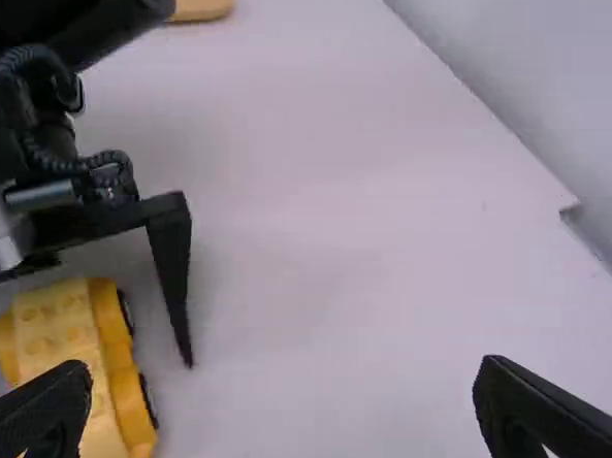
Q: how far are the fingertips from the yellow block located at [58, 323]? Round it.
The fingertips are 5 inches from the yellow block located at [58, 323].
